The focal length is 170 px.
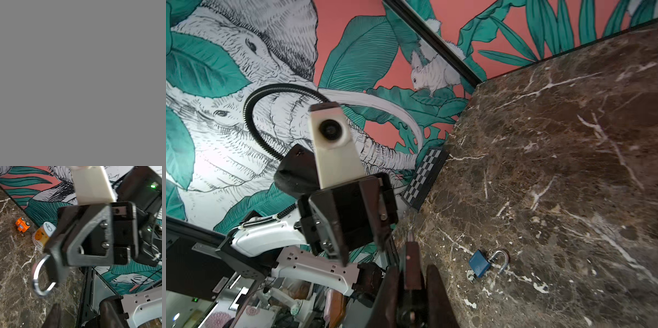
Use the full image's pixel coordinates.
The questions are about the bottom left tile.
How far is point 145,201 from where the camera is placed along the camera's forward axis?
24.3cm

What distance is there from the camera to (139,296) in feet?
1.498

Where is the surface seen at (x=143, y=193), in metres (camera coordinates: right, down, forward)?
(0.092, -0.076, 0.238)

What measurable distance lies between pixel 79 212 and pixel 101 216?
2.9 centimetres

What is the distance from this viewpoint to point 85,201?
0.694 ft

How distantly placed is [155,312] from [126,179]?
313 mm

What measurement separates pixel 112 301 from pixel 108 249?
318 millimetres

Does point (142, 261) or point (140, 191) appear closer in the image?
point (140, 191)

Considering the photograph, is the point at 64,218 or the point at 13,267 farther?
the point at 13,267

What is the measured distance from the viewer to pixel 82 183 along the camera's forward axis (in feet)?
0.645

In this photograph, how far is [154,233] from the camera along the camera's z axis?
0.281m

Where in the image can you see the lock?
(34, 278)

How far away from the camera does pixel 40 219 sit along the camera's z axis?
0.722 m

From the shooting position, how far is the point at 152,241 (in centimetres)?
27.7

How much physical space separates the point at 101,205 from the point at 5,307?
0.328 m

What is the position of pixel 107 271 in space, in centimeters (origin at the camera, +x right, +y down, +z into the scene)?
(12.3, 10.1, 81.0)

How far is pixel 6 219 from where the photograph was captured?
0.532 metres

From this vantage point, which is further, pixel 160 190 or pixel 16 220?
pixel 16 220
